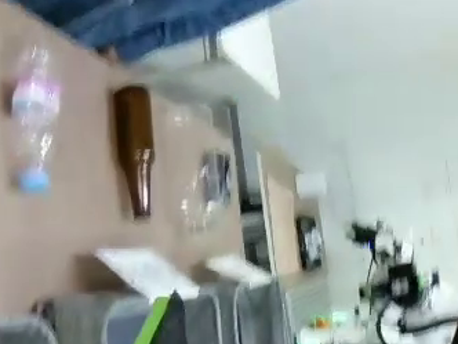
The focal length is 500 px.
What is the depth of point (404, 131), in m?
3.646
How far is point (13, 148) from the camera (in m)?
0.491
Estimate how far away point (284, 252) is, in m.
2.190
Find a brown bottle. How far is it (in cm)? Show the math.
Position in the image: (134, 130)
Opposite edges: (130, 86), (140, 217)
Span in pixels = sqrt((140 - 130)**2 + (217 - 86)**2) = 131 px
True span ~ 19.3 cm
Distance = focal length * true span / span in pixels = 500 * 19.3 / 131 = 73.7 cm
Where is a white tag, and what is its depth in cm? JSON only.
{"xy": [142, 268], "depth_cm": 60.6}
